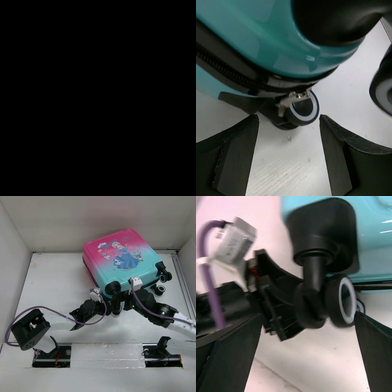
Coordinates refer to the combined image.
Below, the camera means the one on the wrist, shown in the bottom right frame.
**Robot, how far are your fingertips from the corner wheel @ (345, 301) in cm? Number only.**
5.2

